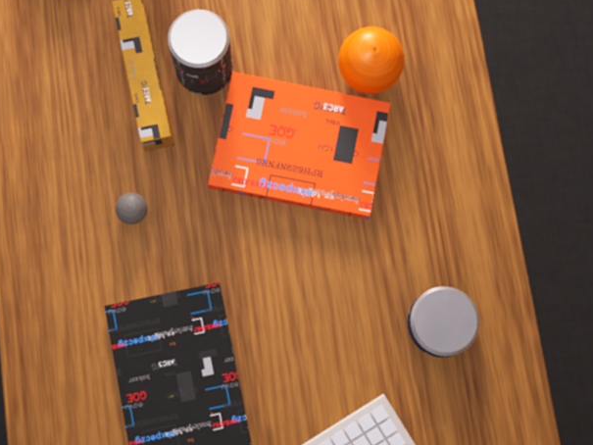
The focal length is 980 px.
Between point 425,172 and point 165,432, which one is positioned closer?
point 165,432

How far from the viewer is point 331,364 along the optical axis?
1211mm

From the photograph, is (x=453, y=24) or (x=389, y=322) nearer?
(x=389, y=322)

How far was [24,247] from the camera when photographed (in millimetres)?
1229

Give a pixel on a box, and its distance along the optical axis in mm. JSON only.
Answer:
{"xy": [142, 74], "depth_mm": 1232}

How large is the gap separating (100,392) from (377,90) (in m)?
0.509

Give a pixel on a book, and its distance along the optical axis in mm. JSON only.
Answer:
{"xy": [178, 376], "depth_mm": 1192}

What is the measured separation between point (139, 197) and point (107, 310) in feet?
0.473

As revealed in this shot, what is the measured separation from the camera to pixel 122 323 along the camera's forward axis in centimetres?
120.2

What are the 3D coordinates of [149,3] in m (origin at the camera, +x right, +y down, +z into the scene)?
(-0.194, -0.290, 1.298)

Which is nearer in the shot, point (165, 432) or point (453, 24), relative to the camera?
point (165, 432)

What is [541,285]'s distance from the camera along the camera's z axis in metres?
1.988

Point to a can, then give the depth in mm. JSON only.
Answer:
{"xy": [201, 51], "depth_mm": 1171}

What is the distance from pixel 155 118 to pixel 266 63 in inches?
6.69

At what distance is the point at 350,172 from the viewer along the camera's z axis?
1.238m

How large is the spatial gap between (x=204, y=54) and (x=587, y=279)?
1.128 m

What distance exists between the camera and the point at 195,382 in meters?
1.191

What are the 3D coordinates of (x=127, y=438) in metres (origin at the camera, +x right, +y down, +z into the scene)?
(-0.202, 0.259, 1.176)

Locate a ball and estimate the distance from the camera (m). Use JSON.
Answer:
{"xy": [131, 208], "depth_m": 1.203}

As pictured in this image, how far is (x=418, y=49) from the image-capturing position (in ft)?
4.252

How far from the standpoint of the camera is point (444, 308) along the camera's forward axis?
1.194 m
